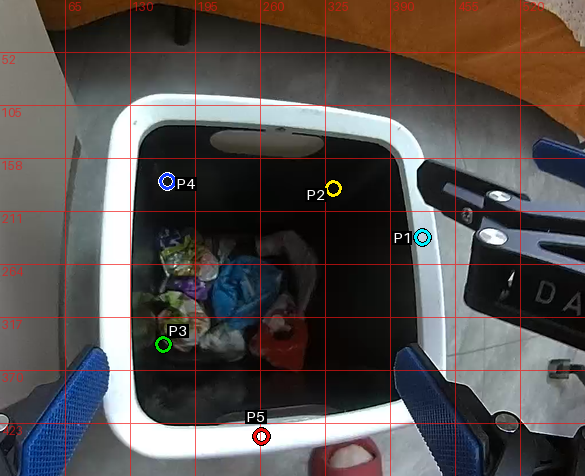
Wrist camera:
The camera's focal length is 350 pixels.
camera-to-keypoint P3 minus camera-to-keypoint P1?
143 millimeters farther.
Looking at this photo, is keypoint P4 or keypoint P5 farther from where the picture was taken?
Keypoint P4 is the farther one.
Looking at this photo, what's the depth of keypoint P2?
That's 311 millimeters.
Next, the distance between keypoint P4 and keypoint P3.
I get 192 millimeters.
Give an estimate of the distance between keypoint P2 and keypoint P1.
About 112 millimeters apart.
